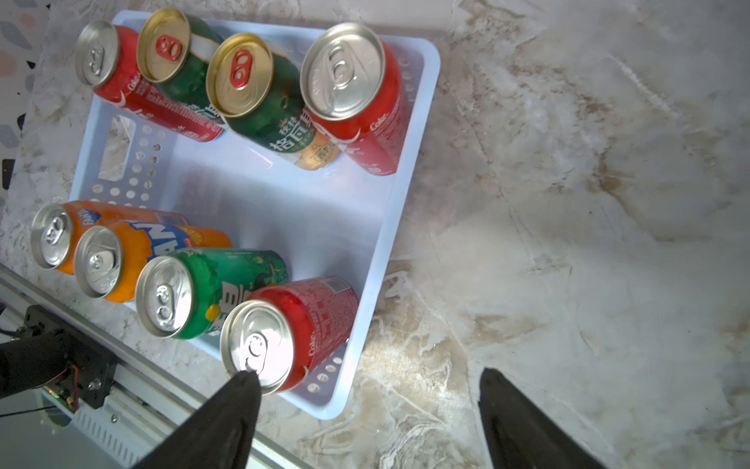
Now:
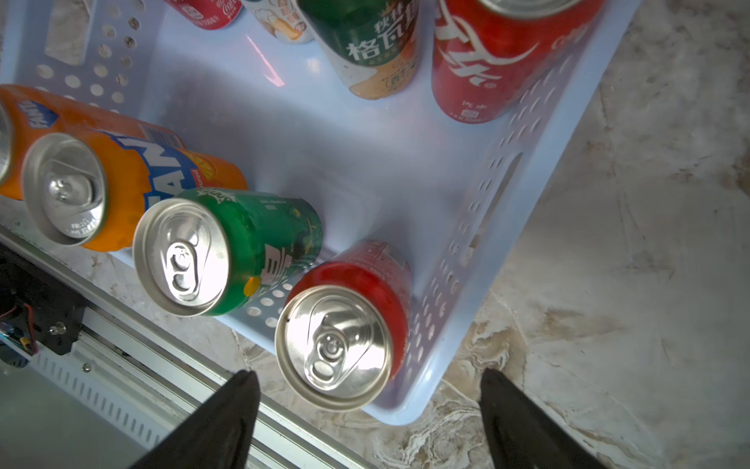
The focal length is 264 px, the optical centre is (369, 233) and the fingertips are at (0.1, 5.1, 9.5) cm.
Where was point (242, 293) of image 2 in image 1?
[205, 318]
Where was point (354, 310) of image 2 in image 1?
[273, 318]
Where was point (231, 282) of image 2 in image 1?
[194, 309]
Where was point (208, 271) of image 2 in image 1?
[180, 303]
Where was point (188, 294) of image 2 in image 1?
[168, 322]
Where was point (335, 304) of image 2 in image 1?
[260, 316]
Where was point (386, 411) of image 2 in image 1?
[318, 408]
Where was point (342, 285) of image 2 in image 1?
[260, 300]
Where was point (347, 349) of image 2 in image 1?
[267, 347]
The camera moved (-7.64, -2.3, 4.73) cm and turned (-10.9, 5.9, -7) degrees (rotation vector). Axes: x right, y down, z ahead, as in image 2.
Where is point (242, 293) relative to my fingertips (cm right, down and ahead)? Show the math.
Same point in image 1: (205, 318)
Lens distortion: small
Corrected for the turn = (205, 318) rotated by (10.9, -5.9, 7) degrees = (165, 247)
Parallax in x = 165 - 242 = -77 px
Pixels from centre = 165 - 369 = -204 px
Depth = (focal length × move right - pixels from centre × move ahead) / parallax = (264 × (-7.64) - (-204) × 4.73) / (-77) = (-2016.96 - (-964.92)) / (-77) = -1052.04 / (-77) = 13.7 cm
Right of the camera ≈ -6.6 cm
Down from the camera ≈ 2.9 cm
From the fingertips = (right, down, depth) - fingertips = (-6.6, 2.9, 13.7) - (0.1, 5.1, 9.5) = (-6.7, -2.2, 4.2) cm
Between the fingers? no
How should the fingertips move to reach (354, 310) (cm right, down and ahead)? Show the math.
Same point in image 1: (273, 318)
Lens distortion: small
Corrected for the turn = (273, 318) rotated by (10.9, -5.9, 7) degrees = (238, 254)
Parallax in x = 238 - 354 = -116 px
Pixels from centre = 238 - 369 = -131 px
Depth = (focal length × move right - pixels from centre × move ahead) / parallax = (264 × (-7.64) - (-131) × 4.73) / (-116) = (-2016.96 - (-619.63)) / (-116) = -1397.33 / (-116) = 12.0 cm
Right of the camera ≈ -0.7 cm
Down from the camera ≈ 3.3 cm
From the fingertips = (right, down, depth) - fingertips = (-0.7, 3.3, 12.0) - (0.1, 5.1, 9.5) = (-0.8, -1.8, 2.5) cm
Between the fingers? no
